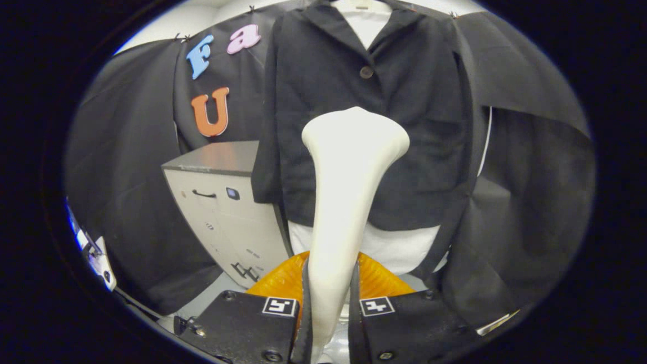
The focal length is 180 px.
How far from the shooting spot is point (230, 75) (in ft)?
2.200

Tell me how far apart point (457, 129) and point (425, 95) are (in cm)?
9.2

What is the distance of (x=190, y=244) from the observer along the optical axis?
2.784 feet

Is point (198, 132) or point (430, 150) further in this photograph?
point (198, 132)

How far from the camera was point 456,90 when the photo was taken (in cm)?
21.1

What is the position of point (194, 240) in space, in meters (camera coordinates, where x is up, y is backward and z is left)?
(-0.431, -0.868, 0.846)

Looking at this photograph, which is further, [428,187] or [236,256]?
[236,256]

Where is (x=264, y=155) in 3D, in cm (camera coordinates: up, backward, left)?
(6.0, -34.8, 11.9)

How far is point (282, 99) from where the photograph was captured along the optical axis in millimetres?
292

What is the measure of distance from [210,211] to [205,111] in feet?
2.321

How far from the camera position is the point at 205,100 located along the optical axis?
2.465 ft

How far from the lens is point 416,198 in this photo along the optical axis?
1.002 ft

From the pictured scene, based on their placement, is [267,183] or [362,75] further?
[267,183]

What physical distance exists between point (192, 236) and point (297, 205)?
3.300 feet

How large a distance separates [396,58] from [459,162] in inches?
9.94

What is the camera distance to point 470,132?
24.5 cm

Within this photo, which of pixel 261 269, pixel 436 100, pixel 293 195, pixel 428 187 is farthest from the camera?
pixel 261 269

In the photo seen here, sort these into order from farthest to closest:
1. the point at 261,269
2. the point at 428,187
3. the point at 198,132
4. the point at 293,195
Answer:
the point at 198,132
the point at 261,269
the point at 293,195
the point at 428,187

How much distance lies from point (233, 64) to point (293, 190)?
0.881 m

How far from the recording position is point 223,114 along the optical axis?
78.6cm

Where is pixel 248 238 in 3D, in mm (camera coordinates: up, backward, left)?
(-208, -521, 248)

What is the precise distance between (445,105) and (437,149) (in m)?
0.094

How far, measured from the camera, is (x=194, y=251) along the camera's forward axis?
867 millimetres
